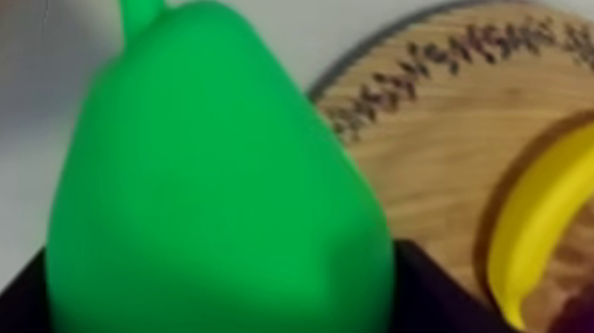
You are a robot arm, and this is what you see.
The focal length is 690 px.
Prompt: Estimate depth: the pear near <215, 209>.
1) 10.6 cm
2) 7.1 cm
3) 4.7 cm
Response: 1)

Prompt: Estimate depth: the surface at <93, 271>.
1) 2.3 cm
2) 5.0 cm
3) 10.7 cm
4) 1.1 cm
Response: 3)

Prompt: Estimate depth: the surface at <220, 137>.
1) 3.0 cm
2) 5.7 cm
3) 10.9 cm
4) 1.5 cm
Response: 3)

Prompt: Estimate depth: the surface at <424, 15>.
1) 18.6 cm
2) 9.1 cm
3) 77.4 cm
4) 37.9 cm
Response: 4)

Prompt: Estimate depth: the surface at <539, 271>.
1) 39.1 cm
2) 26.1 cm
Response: 1)

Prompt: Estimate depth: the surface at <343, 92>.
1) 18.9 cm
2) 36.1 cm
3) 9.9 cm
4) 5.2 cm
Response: 2)

